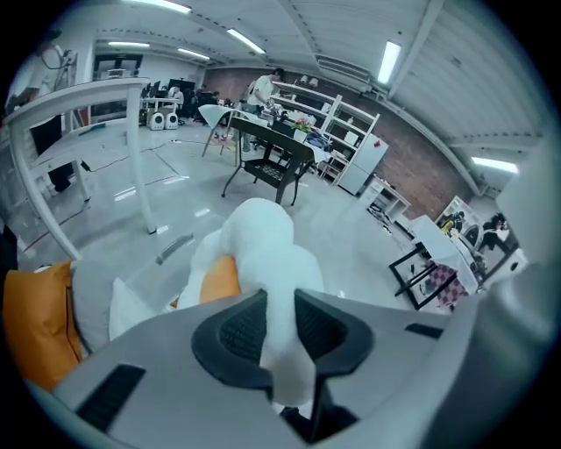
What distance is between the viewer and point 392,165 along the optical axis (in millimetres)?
2778

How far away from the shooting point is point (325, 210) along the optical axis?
5.777ft

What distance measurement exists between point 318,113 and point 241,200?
330.1 centimetres

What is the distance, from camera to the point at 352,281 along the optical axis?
0.985m

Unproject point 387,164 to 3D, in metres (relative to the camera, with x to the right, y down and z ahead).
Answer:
(2.957, -1.634, 2.827)

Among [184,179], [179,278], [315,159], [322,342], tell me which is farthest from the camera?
[184,179]

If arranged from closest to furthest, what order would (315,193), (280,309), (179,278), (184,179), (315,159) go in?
1. (280,309)
2. (179,278)
3. (315,159)
4. (184,179)
5. (315,193)

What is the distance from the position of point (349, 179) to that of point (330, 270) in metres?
2.931

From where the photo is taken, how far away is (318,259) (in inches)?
40.55

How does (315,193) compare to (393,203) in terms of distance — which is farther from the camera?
(393,203)

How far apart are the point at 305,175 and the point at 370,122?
227.2 centimetres

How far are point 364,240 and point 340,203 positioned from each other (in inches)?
36.86

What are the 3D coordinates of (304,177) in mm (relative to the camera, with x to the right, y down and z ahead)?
(514, -944, 2559)

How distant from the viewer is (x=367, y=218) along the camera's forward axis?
2.365 metres

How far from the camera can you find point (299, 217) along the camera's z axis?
1386 mm

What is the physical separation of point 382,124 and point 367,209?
2.373 m

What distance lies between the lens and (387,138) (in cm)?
255.0

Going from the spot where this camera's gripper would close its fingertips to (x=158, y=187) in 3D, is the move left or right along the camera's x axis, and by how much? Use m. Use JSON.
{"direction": "left", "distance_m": 1.080}

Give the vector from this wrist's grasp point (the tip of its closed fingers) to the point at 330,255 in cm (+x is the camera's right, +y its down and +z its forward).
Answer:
(44.3, 22.3, 100.5)

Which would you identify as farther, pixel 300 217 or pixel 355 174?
pixel 355 174

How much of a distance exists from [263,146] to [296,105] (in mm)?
1487

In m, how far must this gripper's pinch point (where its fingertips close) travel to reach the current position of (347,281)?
1.089

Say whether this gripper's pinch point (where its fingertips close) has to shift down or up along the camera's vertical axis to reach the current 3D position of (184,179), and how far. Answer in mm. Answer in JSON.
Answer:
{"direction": "up", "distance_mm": 507}

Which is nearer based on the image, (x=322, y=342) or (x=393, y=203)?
(x=322, y=342)

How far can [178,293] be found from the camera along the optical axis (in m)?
0.484

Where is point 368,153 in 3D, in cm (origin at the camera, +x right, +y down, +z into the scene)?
(213.2, -170.4, 258.4)

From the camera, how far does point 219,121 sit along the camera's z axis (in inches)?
48.37
